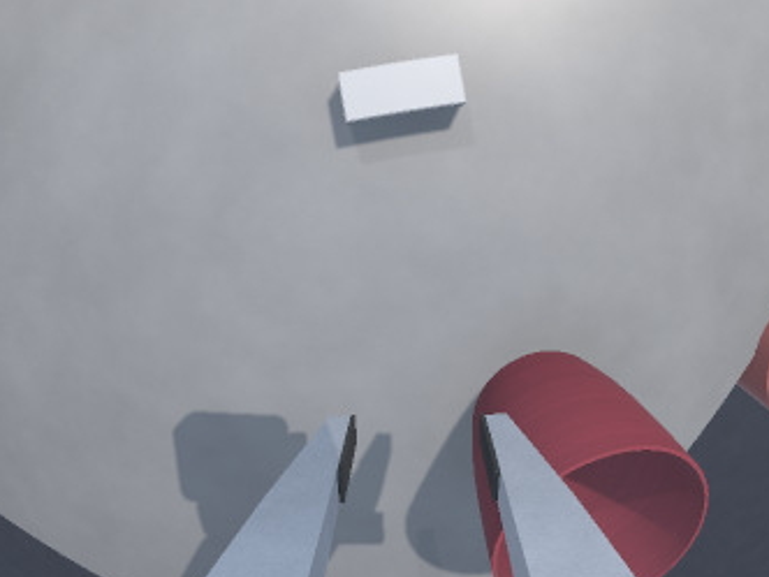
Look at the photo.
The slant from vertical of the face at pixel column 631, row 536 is 1 deg.
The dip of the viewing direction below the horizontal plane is 74 deg.
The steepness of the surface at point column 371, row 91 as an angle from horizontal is 0 deg.
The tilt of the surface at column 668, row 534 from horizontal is 90 deg.
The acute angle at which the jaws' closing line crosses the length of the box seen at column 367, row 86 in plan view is 8 deg.
